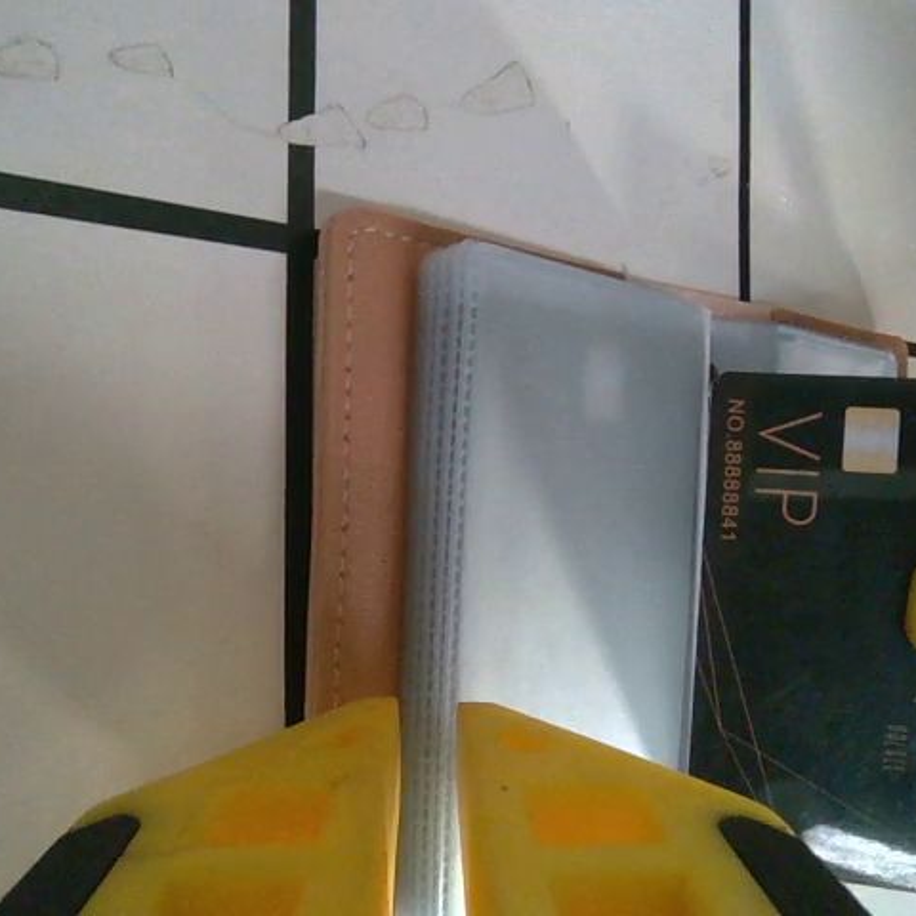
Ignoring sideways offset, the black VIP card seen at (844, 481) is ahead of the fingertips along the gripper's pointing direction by 0.04 metres.
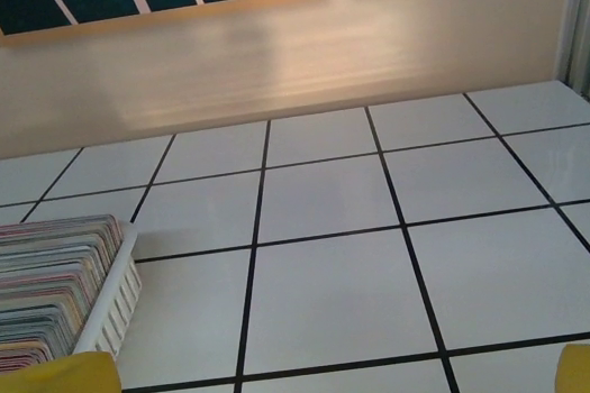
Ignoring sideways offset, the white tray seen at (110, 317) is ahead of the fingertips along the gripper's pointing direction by 0.11 metres.
